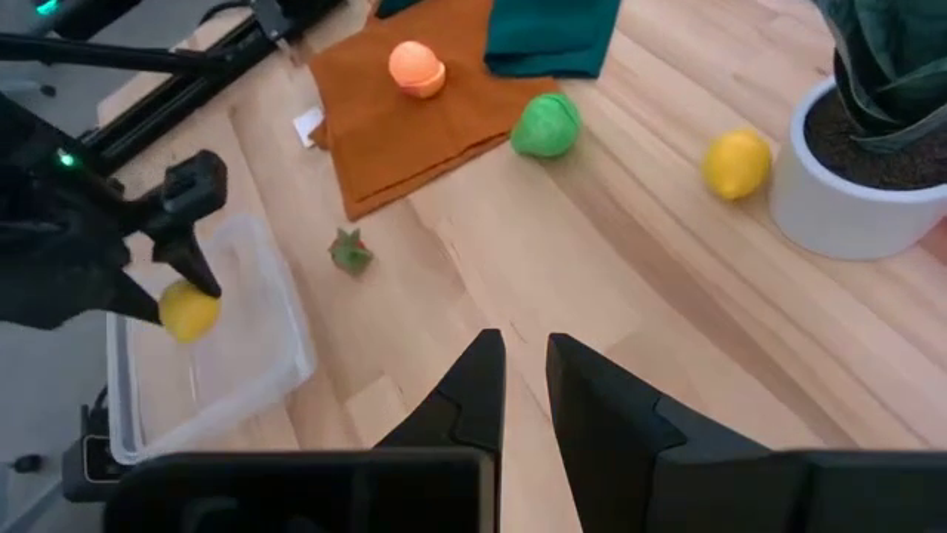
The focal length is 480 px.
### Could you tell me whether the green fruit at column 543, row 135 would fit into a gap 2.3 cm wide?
no

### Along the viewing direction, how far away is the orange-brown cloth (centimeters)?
48.6 cm

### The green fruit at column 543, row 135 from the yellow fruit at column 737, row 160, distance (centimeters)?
14.3 cm

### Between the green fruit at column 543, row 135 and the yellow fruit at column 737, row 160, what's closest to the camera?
the yellow fruit

